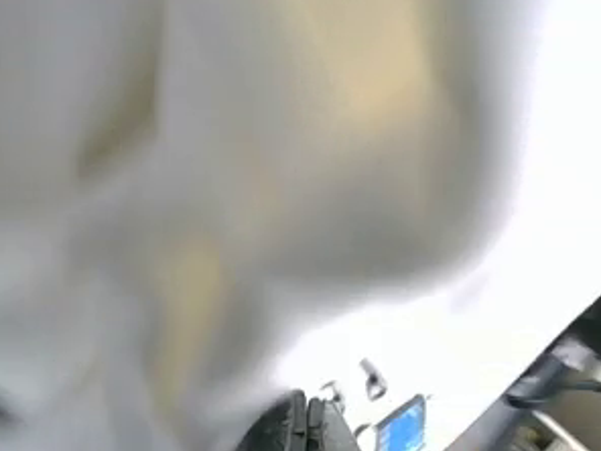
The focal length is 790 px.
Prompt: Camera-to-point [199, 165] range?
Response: Looking through the camera, point [199, 165] is about 10.8 centimeters away.

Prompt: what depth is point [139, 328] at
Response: In this image, the depth of point [139, 328] is roughly 11.6 centimeters.

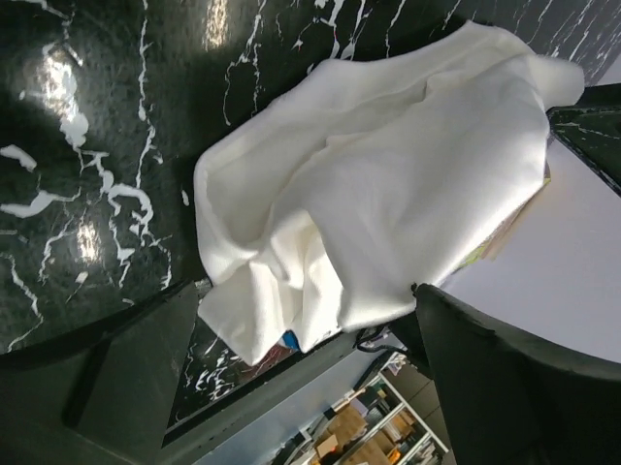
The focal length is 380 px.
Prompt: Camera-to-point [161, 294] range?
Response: Looking through the camera, point [161, 294] is about 11.9 centimeters away.

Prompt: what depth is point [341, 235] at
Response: In this image, the depth of point [341, 235] is roughly 14.5 centimeters.

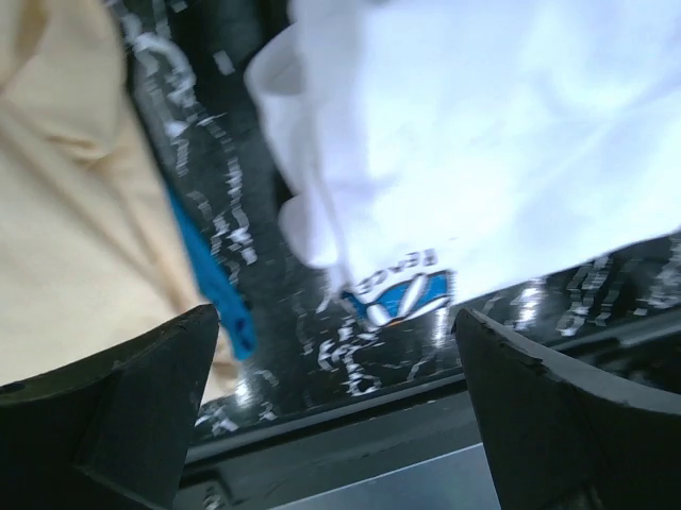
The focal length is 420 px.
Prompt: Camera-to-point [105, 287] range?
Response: Looking through the camera, point [105, 287] is about 19.7 centimeters away.

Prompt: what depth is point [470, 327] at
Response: In this image, the depth of point [470, 327] is roughly 13.0 centimeters.

